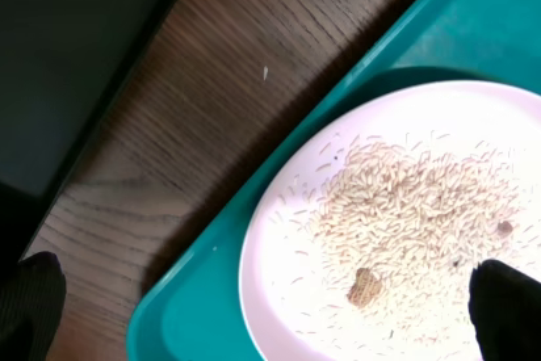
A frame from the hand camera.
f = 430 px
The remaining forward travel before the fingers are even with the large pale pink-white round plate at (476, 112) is 10.2cm.
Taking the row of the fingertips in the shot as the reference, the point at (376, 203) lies above it.
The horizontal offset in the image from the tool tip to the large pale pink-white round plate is 9.2cm to the right.
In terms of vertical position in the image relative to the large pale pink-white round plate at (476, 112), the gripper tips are further down.
